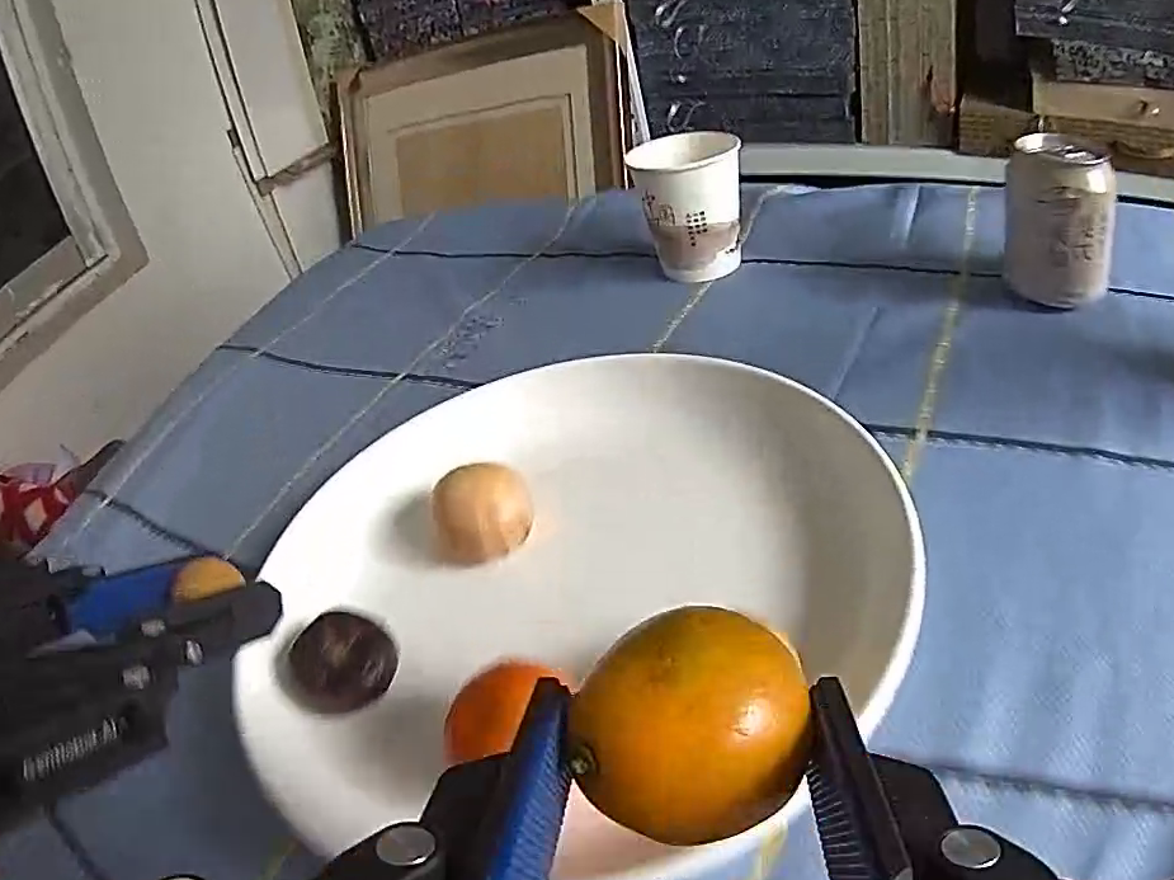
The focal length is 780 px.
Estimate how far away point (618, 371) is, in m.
0.361
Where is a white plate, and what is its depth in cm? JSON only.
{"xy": [683, 481], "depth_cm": 33.3}
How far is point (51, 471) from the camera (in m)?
0.650
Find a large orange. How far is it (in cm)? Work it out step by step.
Location: (689, 716)
Opposite edges: (569, 726), (806, 726)
Apparent size = 806 - 569 = 237 px
True size ≈ 3.5 cm
Depth = focal length * true size / apparent size = 780 * 3.5 / 237 = 11.5 cm
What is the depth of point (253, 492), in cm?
39.8
